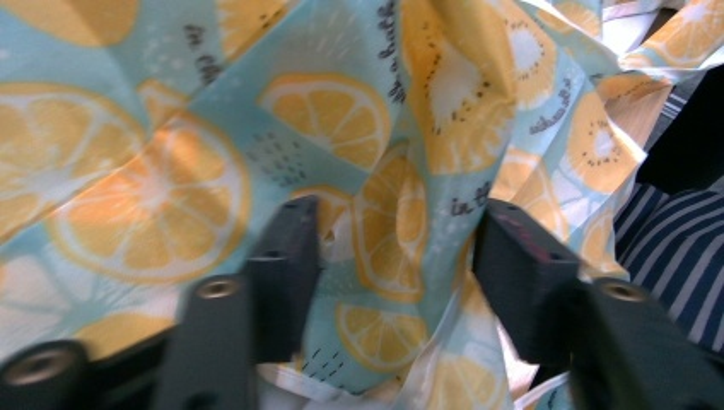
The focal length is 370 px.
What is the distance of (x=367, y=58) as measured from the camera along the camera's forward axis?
0.09 m

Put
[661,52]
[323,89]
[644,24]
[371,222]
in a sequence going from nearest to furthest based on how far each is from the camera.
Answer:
[323,89], [371,222], [661,52], [644,24]

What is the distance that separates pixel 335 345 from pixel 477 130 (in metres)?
0.08

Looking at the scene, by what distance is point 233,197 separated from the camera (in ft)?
0.38

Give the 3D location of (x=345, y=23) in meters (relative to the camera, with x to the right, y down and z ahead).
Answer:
(-0.004, -0.043, 0.088)

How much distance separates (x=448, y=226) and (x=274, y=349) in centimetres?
4.9

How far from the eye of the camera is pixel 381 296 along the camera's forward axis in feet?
0.40

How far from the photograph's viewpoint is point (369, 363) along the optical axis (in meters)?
0.12

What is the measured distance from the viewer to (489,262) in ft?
0.30

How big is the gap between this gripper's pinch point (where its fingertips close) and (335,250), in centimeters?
2.1

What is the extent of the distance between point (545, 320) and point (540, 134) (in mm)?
106

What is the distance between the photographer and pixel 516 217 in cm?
9.0

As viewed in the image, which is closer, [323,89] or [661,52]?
[323,89]

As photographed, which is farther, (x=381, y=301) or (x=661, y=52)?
(x=661, y=52)

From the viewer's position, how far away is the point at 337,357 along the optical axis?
11.6cm

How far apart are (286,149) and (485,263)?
69 millimetres

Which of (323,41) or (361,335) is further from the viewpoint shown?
(361,335)

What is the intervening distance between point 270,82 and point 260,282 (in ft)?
0.23

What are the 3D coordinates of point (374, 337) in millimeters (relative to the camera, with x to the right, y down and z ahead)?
(4, 42, 117)

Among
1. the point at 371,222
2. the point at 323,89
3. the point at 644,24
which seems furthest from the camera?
the point at 644,24

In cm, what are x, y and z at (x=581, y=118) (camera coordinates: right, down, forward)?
(10.0, -4.0, 16.8)

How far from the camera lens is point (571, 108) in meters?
0.16

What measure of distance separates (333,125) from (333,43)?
0.04 metres

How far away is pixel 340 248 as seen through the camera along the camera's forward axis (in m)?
0.12

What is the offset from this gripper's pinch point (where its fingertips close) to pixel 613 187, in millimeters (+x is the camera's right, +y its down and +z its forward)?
(106, -16, 55)

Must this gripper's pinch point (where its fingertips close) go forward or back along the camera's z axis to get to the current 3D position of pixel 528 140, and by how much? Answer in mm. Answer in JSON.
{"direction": "forward", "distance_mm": 40}

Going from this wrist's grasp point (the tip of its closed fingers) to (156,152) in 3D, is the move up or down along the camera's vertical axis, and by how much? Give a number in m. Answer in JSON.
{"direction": "up", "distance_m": 0.024}
